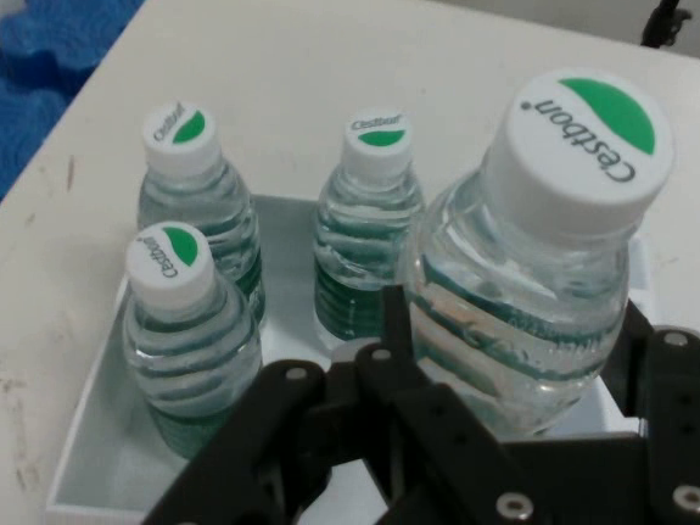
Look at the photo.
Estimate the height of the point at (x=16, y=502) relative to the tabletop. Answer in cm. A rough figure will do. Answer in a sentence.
It's 0 cm up.
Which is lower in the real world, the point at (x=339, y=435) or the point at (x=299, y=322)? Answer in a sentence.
It's the point at (x=299, y=322).
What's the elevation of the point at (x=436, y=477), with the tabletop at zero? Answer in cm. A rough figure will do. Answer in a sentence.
Its height is 33 cm.
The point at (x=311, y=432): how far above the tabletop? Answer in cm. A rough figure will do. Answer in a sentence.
It's 30 cm up.
